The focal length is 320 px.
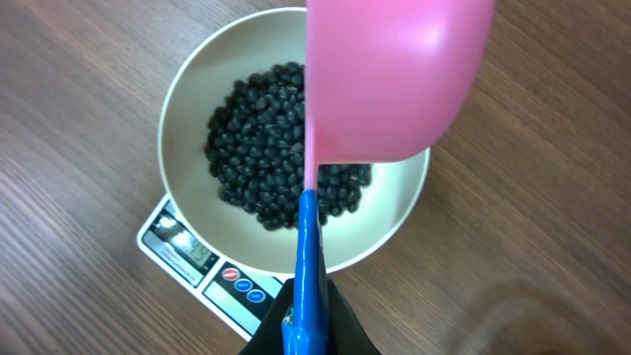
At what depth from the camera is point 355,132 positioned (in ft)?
0.33

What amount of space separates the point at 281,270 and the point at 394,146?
122 millimetres

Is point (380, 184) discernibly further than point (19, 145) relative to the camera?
No

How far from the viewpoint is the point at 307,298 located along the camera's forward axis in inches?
2.51

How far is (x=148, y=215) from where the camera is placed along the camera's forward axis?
30.2cm

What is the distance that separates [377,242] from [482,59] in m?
0.22

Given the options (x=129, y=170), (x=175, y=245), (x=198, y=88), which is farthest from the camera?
(x=129, y=170)

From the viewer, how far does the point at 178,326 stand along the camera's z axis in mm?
295

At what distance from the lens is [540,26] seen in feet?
0.97

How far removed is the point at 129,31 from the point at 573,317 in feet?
1.61

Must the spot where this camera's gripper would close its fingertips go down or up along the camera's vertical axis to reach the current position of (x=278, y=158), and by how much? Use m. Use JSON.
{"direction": "up", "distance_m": 0.049}

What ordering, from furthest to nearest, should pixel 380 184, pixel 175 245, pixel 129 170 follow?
pixel 129 170 → pixel 175 245 → pixel 380 184

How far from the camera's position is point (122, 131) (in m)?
0.31

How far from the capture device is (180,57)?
310mm

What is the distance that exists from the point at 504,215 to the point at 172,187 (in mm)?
277

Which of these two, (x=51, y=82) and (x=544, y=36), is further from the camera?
(x=51, y=82)

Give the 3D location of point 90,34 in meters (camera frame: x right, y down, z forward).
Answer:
(-0.222, -0.143, 0.316)

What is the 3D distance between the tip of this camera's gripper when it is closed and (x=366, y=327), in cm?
22.2

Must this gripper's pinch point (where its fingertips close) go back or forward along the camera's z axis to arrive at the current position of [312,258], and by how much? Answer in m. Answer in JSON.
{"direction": "back", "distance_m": 0.026}

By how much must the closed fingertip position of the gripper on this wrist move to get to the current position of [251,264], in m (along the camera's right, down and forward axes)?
(-0.037, 0.019, 0.101)

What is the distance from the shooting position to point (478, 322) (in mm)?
282

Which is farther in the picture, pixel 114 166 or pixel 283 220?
pixel 114 166

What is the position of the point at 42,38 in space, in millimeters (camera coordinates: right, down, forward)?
(-271, -139, 319)

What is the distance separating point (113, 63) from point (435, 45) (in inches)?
13.08

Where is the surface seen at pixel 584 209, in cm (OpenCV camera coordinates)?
(24.4, 2.9, 28.3)

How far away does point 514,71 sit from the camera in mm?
294

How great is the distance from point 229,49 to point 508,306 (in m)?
0.31
